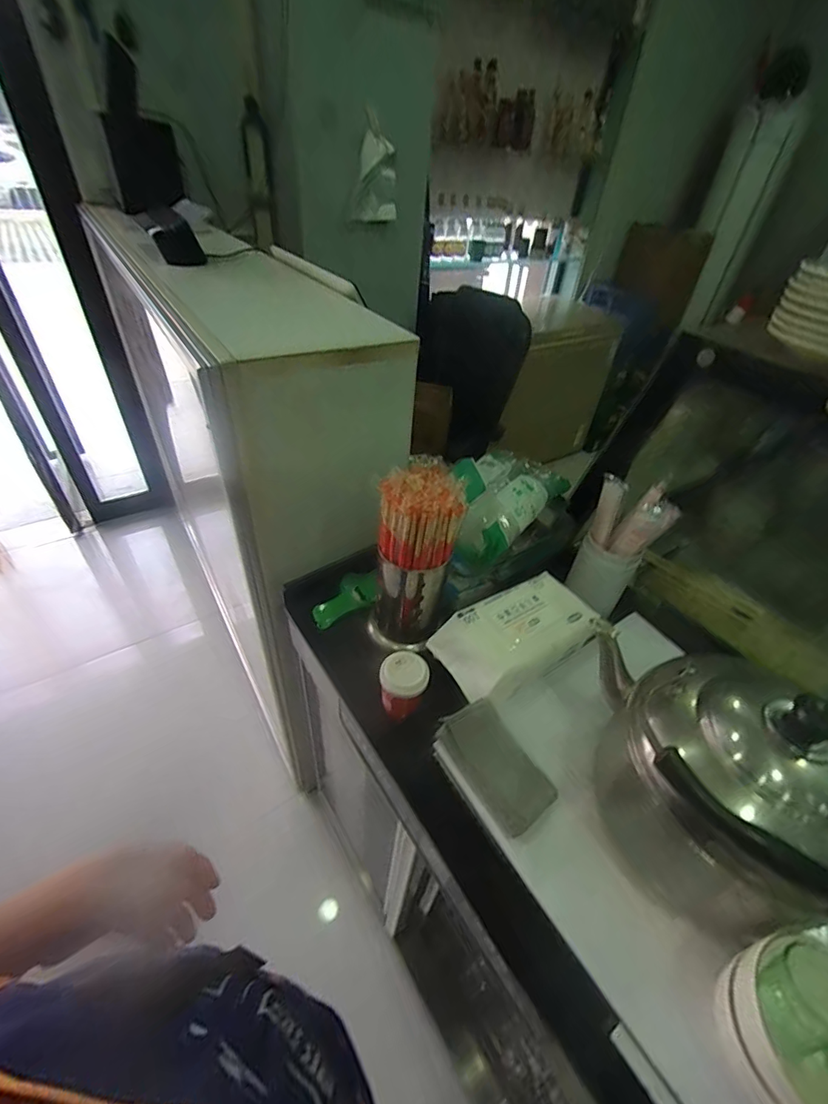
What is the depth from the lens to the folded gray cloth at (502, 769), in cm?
50.7
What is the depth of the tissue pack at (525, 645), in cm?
62.1
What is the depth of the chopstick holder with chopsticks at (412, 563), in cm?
60.9
